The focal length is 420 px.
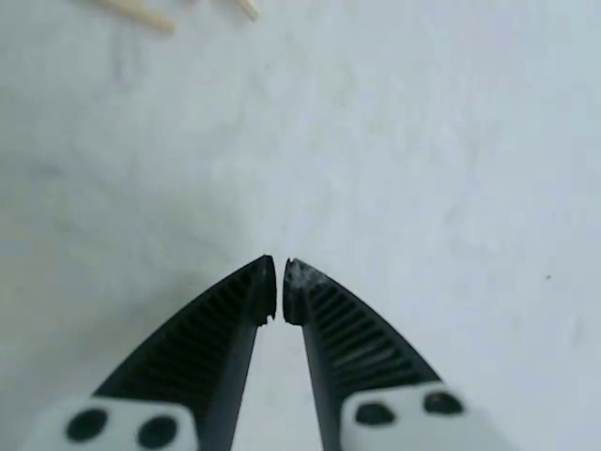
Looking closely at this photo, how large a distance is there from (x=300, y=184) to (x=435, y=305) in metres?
0.08

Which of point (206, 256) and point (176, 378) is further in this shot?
point (206, 256)

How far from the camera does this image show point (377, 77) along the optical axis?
180mm

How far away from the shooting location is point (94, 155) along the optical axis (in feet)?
0.46

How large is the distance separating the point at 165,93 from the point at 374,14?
95 mm

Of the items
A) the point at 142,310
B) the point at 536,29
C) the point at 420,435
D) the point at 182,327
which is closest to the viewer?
the point at 420,435

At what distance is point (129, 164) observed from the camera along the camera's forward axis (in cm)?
14.3

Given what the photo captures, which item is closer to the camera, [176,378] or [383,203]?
[176,378]

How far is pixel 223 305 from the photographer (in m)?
0.11

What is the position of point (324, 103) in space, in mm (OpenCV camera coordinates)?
(6, -49, 171)

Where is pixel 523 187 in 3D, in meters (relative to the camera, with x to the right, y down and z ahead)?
(0.107, -0.019, 0.212)

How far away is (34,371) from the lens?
0.429 feet

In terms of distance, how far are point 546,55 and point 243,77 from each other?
0.535 feet

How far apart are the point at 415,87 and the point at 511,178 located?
0.222 feet

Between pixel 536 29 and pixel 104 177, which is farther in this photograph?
pixel 536 29

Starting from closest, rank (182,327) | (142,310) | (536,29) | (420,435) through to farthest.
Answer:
1. (420,435)
2. (182,327)
3. (142,310)
4. (536,29)

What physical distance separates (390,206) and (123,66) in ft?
0.38

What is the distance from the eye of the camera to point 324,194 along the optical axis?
17.0 centimetres

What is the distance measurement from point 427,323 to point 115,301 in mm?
128

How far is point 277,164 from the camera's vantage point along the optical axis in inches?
6.40

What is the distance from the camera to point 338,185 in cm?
17.2

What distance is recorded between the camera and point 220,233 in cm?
15.4

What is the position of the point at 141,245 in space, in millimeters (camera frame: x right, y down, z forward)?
(-57, 7, 144)
